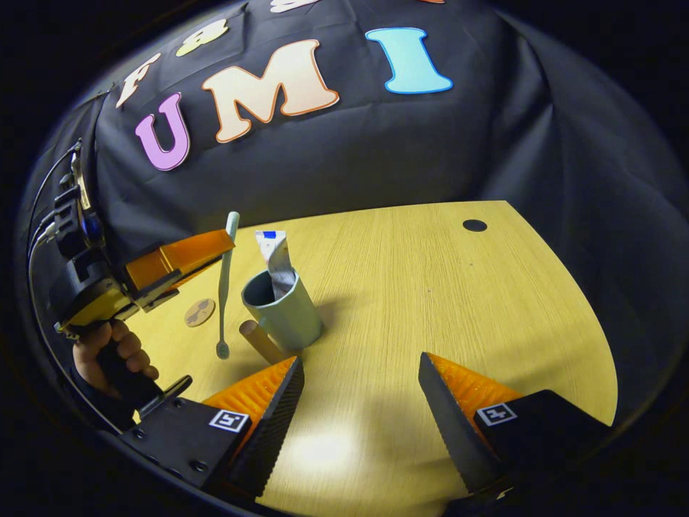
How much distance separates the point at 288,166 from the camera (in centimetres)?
57.5

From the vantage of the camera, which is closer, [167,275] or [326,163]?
[167,275]

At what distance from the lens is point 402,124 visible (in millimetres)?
459

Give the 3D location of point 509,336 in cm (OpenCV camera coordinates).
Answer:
(21.1, 11.3, 22.2)

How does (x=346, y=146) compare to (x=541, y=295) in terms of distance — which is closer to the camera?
(x=541, y=295)

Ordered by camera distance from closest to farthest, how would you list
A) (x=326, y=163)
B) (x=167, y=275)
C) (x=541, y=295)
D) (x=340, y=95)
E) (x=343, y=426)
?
(x=167, y=275)
(x=343, y=426)
(x=541, y=295)
(x=340, y=95)
(x=326, y=163)

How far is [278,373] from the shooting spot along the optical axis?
0.120 m

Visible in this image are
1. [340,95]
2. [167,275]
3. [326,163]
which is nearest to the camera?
[167,275]

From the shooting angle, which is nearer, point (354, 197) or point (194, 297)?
point (194, 297)

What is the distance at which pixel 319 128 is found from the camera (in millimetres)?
494

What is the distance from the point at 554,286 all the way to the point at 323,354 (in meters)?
0.384

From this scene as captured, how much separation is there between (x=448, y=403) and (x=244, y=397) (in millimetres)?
102

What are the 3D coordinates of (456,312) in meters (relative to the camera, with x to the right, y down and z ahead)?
(0.154, 0.085, 0.283)

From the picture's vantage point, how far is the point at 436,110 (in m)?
0.414

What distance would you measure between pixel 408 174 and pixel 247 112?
487 mm

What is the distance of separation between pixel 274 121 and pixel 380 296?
1.821 feet

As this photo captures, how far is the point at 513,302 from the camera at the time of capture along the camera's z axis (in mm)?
263

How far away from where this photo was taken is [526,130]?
38.2 cm

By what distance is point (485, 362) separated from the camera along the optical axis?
0.679 ft

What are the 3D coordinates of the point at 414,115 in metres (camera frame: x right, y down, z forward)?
(0.162, -0.395, 0.438)

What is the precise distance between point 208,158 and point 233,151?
103mm

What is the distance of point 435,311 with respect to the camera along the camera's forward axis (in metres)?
0.296

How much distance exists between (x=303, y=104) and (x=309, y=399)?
67.7 cm
